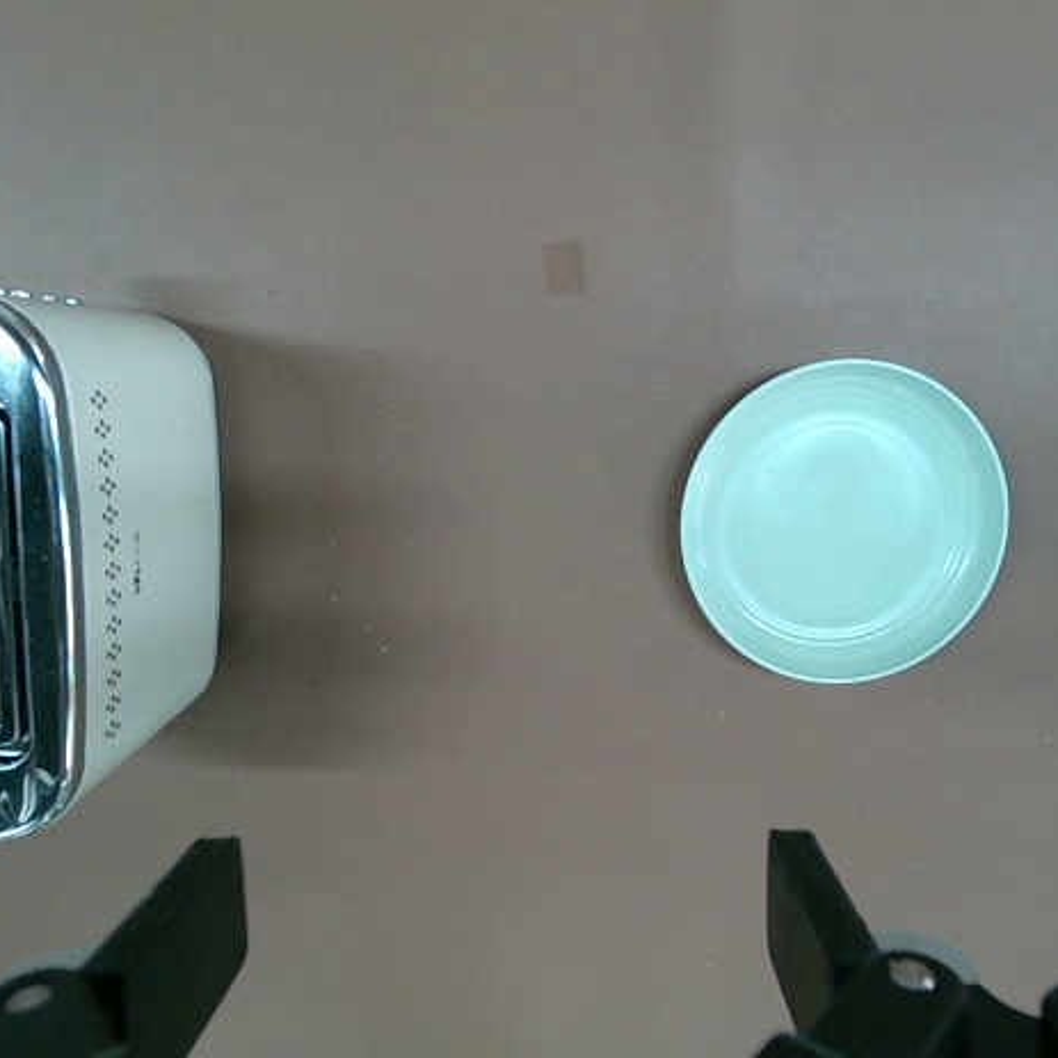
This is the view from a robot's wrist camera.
Prompt: If the image were cropped to keep only x >= width / 2, would the toaster be cut out?
Response: Yes

Prompt: For the slowest grab of the toaster, should the gripper parked at the right or left edge of the picture be used?
Response: Right

